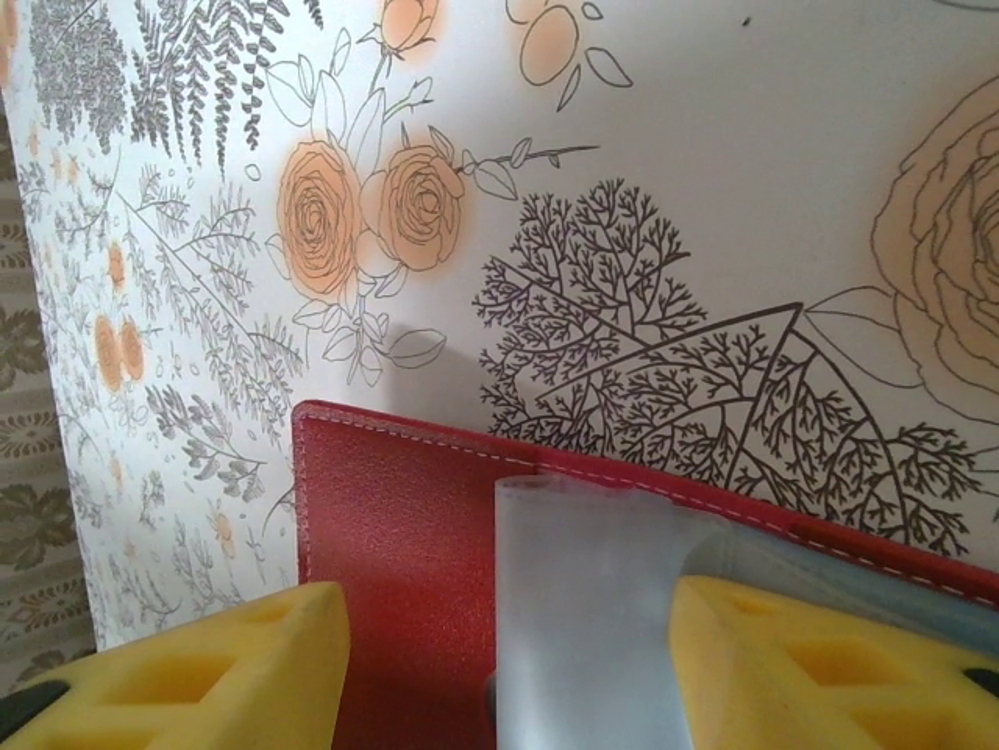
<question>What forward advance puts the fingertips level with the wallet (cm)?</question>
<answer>4.6</answer>
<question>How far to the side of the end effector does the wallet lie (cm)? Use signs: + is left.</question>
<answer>2.6</answer>
